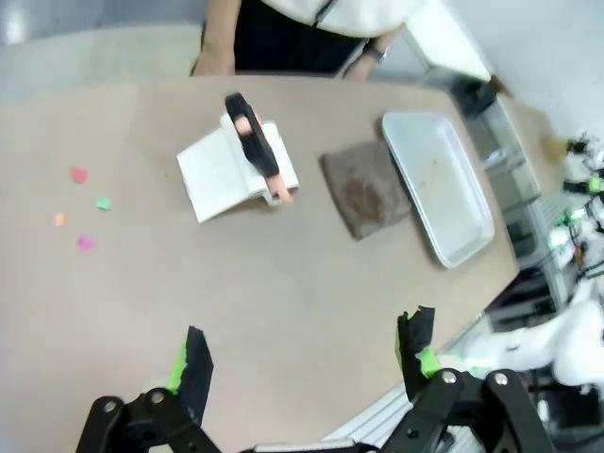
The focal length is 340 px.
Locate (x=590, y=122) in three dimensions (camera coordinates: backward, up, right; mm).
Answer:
(-2551, 1288, 2980)

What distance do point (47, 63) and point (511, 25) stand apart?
13.781 ft

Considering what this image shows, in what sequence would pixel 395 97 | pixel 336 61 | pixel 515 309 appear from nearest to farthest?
pixel 336 61
pixel 395 97
pixel 515 309

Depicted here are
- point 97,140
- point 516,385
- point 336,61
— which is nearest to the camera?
point 516,385

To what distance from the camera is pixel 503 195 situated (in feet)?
9.980

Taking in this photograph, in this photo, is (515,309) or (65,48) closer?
(65,48)

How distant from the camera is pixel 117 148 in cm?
40.5

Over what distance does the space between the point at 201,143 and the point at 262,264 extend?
7.47 inches

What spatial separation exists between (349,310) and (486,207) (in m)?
0.569

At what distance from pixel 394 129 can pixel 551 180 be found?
71.70 inches

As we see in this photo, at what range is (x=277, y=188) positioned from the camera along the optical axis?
450mm

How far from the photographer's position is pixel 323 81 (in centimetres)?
66.0

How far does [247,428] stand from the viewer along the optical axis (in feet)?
1.319

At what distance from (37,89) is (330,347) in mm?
1534

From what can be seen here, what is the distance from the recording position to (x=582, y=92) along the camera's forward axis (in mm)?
2515

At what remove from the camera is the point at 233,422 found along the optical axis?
39.5cm

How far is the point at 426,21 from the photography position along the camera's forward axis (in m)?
1.141

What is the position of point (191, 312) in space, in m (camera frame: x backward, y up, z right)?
(-0.408, -0.087, -0.148)

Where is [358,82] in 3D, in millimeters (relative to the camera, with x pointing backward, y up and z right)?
(-726, 375, 116)

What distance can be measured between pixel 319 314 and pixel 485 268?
1.781 ft

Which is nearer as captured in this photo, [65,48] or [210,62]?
[210,62]

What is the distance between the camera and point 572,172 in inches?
104.70

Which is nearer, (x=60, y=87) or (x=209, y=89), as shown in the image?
(x=209, y=89)
